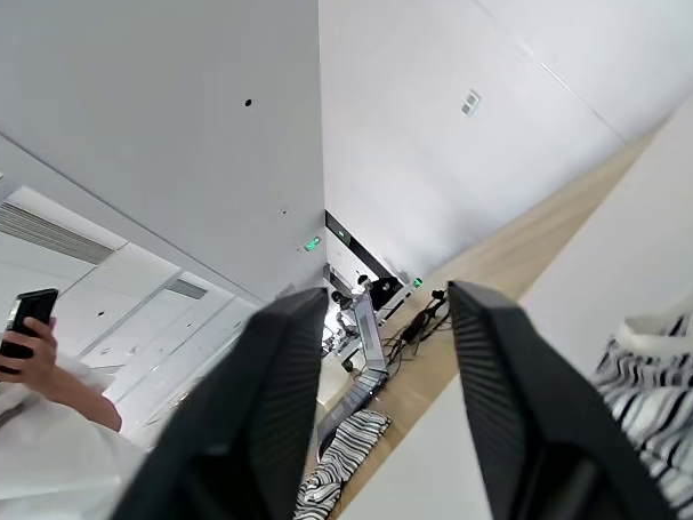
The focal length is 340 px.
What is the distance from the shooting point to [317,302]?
0.090 metres

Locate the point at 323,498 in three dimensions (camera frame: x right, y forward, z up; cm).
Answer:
(-3.6, 52.6, -37.7)

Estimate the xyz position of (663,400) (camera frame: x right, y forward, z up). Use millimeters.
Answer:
(195, 197, -86)

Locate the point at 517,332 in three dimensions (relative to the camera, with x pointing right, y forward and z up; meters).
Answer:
(0.035, 0.068, -0.015)

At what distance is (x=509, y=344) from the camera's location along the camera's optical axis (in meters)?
0.065

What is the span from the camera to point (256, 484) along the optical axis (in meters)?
0.062

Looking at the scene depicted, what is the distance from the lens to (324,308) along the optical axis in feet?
0.315

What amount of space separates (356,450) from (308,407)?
1.866ft

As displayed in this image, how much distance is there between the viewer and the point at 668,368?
21.4 centimetres

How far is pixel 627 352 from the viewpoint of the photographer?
0.260 metres

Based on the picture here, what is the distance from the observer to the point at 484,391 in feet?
0.232

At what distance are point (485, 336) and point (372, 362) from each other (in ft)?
2.775

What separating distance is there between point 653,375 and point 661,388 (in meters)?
0.015

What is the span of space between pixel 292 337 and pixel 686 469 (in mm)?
214

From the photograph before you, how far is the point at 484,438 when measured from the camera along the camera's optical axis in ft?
0.236

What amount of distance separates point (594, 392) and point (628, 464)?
0.045 ft

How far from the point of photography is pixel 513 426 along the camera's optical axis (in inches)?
2.26
